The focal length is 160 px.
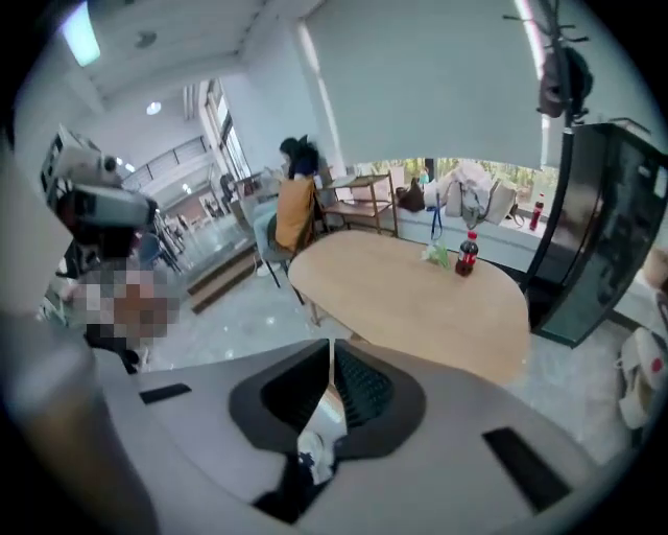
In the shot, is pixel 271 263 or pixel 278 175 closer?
pixel 278 175

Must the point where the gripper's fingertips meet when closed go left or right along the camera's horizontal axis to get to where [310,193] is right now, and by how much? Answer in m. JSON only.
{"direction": "left", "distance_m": 0.162}

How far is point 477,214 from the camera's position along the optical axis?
77.8 cm

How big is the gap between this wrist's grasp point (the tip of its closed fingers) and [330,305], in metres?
0.45

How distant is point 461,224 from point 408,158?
0.69 m

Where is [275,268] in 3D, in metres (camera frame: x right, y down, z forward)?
(-0.680, 0.054, 1.708)

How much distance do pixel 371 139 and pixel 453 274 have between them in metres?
1.40

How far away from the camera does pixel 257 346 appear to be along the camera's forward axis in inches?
38.61

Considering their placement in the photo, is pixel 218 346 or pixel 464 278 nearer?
pixel 464 278

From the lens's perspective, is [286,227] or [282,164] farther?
[282,164]

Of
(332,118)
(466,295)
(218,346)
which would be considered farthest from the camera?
(332,118)

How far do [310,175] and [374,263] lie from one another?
1136mm

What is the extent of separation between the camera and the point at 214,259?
1906 mm

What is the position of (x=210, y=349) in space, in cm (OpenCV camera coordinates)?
(-103.5, 71.3, 100.9)

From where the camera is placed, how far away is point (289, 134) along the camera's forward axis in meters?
1.57

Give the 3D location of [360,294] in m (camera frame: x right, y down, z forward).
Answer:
(0.088, 0.110, 0.552)

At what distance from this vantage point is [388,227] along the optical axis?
56.53 inches

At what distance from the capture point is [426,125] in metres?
0.85

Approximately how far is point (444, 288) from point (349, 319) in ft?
1.09

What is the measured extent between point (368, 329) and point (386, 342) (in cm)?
6.4

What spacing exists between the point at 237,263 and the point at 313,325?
1.42m

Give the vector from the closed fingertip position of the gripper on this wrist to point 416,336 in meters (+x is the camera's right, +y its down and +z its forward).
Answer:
(0.225, 0.146, 0.270)

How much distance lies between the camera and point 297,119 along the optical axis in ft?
4.47

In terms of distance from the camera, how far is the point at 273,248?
3.985 ft

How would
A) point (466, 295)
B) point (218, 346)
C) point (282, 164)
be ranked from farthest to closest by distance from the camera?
point (282, 164) > point (218, 346) > point (466, 295)

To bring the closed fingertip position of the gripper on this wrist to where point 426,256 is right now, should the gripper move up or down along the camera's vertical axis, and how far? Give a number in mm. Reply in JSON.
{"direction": "up", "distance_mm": 79}

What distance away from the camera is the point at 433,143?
90.5 centimetres
